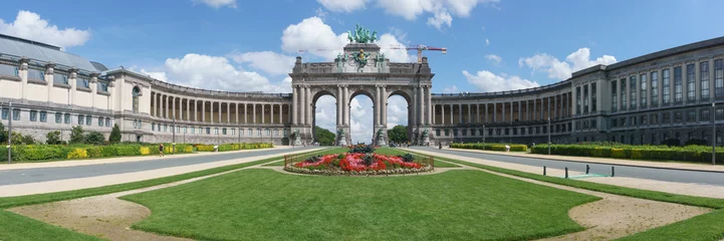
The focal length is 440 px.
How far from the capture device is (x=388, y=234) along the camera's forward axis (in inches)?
432

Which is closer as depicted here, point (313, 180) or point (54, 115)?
point (313, 180)

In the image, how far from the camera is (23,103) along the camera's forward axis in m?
67.4

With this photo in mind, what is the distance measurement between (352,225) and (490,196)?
7.20 m

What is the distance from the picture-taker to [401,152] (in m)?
64.1

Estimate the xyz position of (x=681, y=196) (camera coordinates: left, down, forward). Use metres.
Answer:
(-12.25, 2.91, 16.84)

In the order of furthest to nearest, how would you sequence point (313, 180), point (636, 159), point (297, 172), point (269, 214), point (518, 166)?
1. point (636, 159)
2. point (518, 166)
3. point (297, 172)
4. point (313, 180)
5. point (269, 214)

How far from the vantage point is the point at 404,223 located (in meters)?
12.2

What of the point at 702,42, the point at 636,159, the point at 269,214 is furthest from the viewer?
the point at 702,42

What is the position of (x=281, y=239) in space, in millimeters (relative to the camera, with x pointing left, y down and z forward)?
(1920, 2844, 10492)

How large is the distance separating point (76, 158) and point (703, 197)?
52000mm

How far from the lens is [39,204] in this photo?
51.1 feet

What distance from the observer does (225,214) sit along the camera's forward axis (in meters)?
13.4

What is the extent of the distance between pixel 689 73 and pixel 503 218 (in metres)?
77.4

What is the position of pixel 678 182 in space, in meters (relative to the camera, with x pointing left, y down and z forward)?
(-16.59, 3.24, 23.03)

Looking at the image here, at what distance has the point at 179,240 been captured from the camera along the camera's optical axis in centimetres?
1077

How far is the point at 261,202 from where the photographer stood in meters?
15.3

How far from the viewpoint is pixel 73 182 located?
23000 mm

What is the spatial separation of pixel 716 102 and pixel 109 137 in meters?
98.7

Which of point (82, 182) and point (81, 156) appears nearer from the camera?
point (82, 182)

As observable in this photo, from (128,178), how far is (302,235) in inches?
727

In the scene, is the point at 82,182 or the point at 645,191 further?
the point at 82,182

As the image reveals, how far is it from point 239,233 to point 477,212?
7.14 metres
